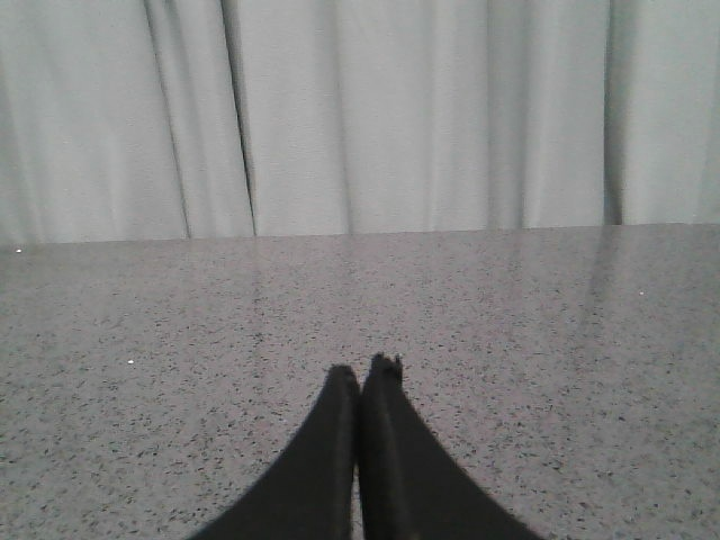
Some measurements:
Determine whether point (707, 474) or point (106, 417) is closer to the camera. point (707, 474)
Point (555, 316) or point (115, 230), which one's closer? point (555, 316)
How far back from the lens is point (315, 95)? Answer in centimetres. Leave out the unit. 57.3
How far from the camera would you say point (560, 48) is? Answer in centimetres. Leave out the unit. 56.8
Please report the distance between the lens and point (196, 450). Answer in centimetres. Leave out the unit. 27.3
